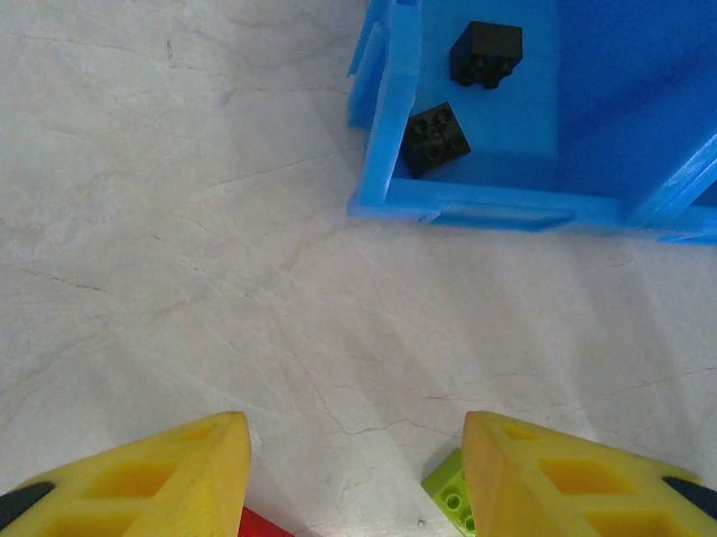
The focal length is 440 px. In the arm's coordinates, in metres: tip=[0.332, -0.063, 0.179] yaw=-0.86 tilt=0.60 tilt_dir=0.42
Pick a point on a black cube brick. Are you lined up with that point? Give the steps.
Black cube brick: at (486, 53)
Where the gripper would land if it went straight down: (299, 365)
Gap right in the picture ≈ 0.099 m
Gap up in the picture ≈ 0.173 m
Picture right, in the arm's axes = (cos(yaw), sin(yaw)) = (cos(-0.86), sin(-0.86)) = (0.652, -0.758)
Picture up, in the arm's axes = (-sin(yaw), cos(yaw)) = (0.758, 0.652)
Move = gap right · picture right + gap up · picture up = 0.099 · (0.652, -0.758) + 0.173 · (0.758, 0.652) = (0.196, 0.038) m
New position = tip + move = (0.332, -0.063) + (0.196, 0.038) = (0.528, -0.025) m
Distance to move = √(0.196² + 0.038²) = 0.200 m
Lined up (within 0.02 m)? 0.200 ≥ 0.02, so no
